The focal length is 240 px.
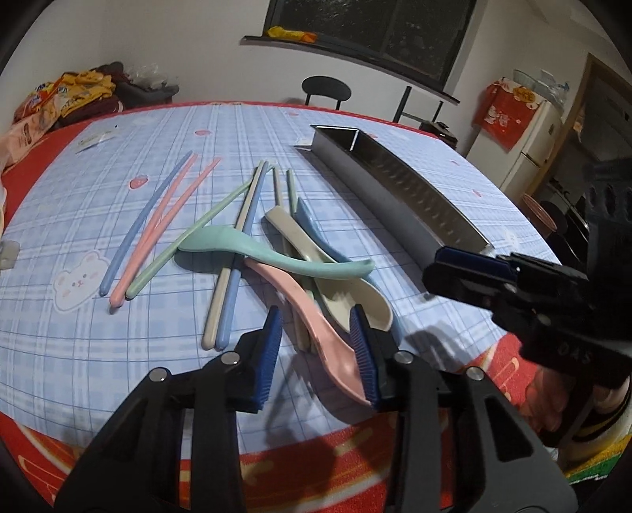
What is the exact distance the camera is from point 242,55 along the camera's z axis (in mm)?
854

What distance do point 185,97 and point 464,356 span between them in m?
1.386

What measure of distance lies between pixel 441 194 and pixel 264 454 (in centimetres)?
31.3

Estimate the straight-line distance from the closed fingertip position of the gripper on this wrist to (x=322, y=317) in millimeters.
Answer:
23

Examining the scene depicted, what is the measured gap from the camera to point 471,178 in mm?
508

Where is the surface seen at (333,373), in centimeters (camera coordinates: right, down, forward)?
(1.0, 6.8, 12.6)

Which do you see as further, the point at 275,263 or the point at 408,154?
the point at 408,154

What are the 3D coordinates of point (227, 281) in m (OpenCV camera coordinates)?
(-0.063, 0.020, 0.165)

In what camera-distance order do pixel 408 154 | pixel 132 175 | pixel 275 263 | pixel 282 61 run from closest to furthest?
pixel 275 263 < pixel 132 175 < pixel 408 154 < pixel 282 61

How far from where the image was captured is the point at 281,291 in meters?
0.156

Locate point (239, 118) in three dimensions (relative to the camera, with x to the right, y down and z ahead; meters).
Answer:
(-0.145, -0.255, 0.396)

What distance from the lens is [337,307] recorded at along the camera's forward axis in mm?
172

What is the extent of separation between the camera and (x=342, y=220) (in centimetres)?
25.0

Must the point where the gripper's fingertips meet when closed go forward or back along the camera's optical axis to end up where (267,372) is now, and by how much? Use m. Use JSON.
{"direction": "back", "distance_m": 0.051}

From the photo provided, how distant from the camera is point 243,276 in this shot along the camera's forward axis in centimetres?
17.6

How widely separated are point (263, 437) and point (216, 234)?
137mm

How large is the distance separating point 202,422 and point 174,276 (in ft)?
0.453

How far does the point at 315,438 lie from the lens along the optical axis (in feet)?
0.365

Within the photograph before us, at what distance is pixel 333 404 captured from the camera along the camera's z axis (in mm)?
128

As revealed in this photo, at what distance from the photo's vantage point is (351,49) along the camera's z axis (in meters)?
1.047

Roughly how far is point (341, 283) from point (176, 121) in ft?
1.390

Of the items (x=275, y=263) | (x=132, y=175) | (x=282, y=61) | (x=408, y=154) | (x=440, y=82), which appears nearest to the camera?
(x=275, y=263)

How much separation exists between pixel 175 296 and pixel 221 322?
42 millimetres

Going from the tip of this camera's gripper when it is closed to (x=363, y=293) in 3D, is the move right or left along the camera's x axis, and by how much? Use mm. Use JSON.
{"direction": "right", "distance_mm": 35}

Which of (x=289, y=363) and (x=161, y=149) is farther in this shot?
(x=161, y=149)

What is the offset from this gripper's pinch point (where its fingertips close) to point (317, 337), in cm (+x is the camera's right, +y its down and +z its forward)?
(0.1, 1.5, 0.8)

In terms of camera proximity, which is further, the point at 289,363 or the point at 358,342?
the point at 289,363
